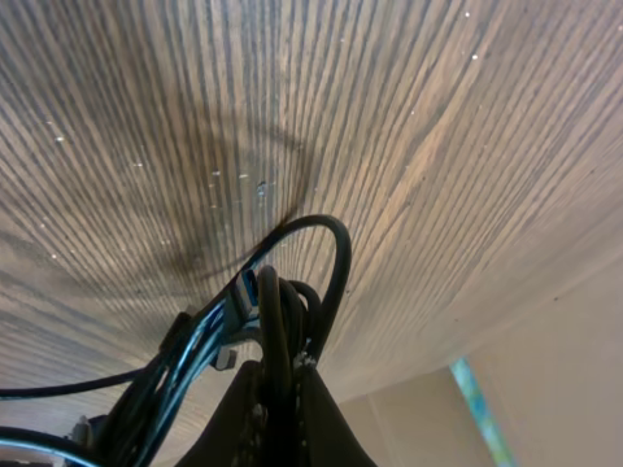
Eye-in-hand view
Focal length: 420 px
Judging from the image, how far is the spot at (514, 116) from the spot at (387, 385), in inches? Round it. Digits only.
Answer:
35
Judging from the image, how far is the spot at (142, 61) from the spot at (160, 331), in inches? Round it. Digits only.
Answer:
8
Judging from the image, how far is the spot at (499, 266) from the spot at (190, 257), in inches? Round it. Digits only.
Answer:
11
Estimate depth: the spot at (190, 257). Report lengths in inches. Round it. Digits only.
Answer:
8
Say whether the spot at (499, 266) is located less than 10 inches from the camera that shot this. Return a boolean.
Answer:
False
